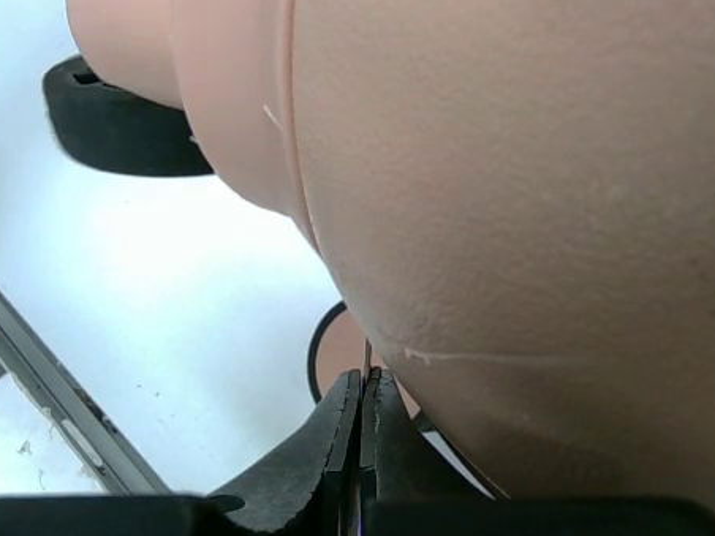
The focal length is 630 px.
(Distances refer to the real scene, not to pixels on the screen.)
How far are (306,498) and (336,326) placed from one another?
20.2 centimetres

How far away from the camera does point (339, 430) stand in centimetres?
10.3

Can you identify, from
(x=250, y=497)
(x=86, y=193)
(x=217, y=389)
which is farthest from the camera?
(x=86, y=193)

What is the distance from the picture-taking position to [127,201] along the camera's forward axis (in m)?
0.36

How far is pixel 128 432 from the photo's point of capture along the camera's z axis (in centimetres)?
30.1

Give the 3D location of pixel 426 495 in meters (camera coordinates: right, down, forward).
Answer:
(0.008, 0.028, 0.075)

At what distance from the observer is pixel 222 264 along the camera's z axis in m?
0.32

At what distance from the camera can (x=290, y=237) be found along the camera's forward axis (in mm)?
307

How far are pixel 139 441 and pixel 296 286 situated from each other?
0.10 m

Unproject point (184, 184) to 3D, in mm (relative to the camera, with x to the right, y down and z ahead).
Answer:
(-94, -45, 347)

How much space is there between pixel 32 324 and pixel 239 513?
330 mm

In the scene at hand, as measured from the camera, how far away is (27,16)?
1.551 feet

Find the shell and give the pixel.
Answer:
(590, 160)

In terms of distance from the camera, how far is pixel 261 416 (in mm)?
276

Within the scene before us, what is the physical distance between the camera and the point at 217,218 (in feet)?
1.08

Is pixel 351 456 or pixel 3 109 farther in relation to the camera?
pixel 3 109

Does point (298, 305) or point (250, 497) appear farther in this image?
point (298, 305)

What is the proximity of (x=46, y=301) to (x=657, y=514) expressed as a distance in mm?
375
